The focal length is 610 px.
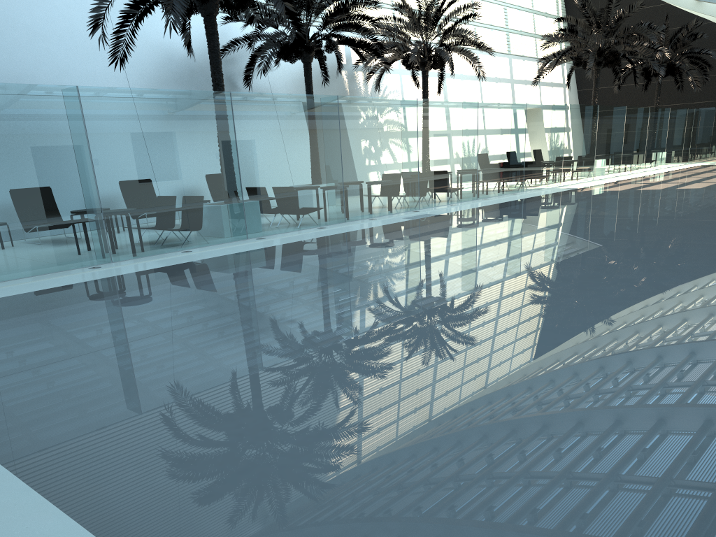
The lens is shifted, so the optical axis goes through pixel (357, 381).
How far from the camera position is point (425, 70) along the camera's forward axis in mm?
21613

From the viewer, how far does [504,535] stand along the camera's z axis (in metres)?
2.52

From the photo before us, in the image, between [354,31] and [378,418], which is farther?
[354,31]

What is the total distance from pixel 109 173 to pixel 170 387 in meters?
6.83

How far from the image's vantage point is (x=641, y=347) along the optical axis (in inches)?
183

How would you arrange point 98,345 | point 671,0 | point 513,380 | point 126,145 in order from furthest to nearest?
point 671,0 > point 126,145 > point 98,345 > point 513,380

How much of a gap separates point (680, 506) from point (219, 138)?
10569mm

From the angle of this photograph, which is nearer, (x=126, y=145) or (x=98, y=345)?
(x=98, y=345)

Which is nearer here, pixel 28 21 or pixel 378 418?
pixel 378 418

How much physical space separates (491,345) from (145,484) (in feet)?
9.62

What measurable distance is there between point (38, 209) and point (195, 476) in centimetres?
773

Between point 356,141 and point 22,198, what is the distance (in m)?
7.40

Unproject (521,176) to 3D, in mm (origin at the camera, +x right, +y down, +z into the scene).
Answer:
(5253, -6580, 19528)

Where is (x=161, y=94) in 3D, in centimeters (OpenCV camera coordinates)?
(-327, -478, 1012)

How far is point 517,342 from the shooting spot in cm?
496

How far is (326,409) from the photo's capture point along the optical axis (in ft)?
12.7

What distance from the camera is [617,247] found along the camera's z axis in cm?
901

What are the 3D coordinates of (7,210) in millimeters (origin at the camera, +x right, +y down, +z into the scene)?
(-5036, -2468, 8756)

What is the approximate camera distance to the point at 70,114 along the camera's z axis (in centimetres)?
913

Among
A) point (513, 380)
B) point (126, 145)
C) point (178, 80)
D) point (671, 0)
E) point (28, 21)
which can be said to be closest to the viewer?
point (513, 380)

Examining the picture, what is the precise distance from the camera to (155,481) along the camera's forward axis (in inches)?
123

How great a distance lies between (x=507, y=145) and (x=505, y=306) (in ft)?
47.0

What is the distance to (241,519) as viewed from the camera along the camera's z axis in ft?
8.98
